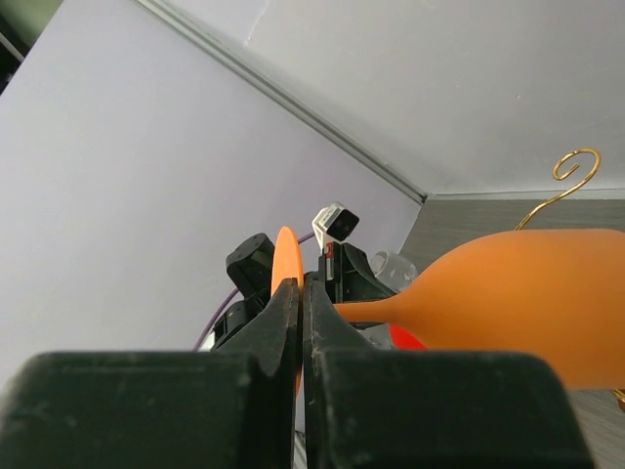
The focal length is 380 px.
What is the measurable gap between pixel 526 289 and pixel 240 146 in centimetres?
82.4

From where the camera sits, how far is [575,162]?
0.606 meters

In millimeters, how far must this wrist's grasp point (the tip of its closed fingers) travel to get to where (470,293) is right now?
73

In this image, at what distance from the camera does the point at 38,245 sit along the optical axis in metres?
0.783

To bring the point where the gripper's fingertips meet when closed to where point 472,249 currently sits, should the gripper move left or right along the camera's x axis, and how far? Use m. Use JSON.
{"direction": "right", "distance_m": 0.079}

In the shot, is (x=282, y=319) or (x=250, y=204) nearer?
(x=282, y=319)

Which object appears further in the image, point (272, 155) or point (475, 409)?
point (272, 155)

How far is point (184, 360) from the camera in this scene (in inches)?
1.35

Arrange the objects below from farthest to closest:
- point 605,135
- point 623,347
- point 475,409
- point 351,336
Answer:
point 605,135
point 623,347
point 351,336
point 475,409

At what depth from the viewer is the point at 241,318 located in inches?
20.36

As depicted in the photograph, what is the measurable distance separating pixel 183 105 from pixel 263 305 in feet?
1.829

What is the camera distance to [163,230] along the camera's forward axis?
0.864 metres

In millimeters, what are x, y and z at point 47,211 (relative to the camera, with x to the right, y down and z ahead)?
(-535, -57, 782)

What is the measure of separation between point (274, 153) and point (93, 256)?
1.535ft

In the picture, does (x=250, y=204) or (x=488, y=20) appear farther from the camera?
(x=250, y=204)

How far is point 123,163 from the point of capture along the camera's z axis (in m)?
0.822

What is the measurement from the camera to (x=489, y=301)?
0.158 meters

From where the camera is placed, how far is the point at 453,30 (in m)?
0.492

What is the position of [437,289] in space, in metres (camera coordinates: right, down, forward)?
(0.058, 0.023, 0.170)

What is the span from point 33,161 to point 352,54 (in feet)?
2.160

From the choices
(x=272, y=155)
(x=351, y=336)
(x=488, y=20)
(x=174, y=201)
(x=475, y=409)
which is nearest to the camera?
(x=475, y=409)

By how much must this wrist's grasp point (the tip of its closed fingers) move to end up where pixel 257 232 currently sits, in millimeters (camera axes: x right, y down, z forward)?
(-119, -35, 787)

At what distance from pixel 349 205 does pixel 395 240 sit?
0.180 meters

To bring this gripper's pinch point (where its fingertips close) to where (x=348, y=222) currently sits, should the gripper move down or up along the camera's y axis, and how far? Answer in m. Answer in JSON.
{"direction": "up", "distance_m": 0.040}

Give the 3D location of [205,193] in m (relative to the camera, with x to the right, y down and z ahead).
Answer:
(-0.236, -0.104, 0.889)

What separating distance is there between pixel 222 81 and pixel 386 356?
3.090 feet

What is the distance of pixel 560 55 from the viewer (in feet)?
1.459
